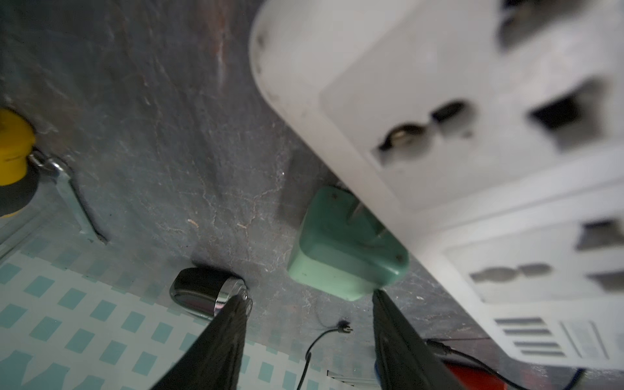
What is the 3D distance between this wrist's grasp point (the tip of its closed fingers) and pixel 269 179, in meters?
0.059

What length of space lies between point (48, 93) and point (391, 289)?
21.2 centimetres

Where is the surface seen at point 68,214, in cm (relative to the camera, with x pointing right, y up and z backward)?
(-22.2, -2.3, -20.2)

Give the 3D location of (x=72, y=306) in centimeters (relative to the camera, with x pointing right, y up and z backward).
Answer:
(-46.6, -21.8, -43.3)

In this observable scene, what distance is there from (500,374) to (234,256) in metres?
0.277

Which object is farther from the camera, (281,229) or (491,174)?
(281,229)

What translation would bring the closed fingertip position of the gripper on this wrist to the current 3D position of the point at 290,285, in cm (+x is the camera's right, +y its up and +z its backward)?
(-1.5, -2.8, -9.6)

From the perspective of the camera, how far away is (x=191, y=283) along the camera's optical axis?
19.5 cm

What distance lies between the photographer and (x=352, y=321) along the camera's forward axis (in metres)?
0.216

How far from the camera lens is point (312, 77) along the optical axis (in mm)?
38

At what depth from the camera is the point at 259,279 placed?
19.7cm

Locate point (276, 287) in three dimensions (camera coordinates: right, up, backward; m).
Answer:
(-0.028, -0.085, -0.202)

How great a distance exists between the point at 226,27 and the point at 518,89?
2.78 inches

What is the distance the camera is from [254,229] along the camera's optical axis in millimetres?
139

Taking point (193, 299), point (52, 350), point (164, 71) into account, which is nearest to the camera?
point (164, 71)

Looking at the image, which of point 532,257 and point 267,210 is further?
point 267,210

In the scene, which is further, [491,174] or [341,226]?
[341,226]

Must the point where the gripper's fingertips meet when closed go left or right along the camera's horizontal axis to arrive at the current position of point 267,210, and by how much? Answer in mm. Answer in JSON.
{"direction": "left", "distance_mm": 23}

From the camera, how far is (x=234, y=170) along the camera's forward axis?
0.347 feet

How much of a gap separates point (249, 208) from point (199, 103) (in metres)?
0.058

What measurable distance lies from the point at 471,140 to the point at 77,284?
683 mm

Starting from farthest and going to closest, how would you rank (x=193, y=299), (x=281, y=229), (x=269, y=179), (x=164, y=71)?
(x=193, y=299) > (x=281, y=229) > (x=269, y=179) > (x=164, y=71)

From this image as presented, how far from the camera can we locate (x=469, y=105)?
1.41 inches

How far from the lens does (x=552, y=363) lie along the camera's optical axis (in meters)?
0.092

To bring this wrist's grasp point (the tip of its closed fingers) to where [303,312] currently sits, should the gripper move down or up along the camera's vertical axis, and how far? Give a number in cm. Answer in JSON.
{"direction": "down", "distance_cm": 7.1}

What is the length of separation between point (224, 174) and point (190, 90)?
3.9 cm

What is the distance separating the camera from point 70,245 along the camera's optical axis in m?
0.280
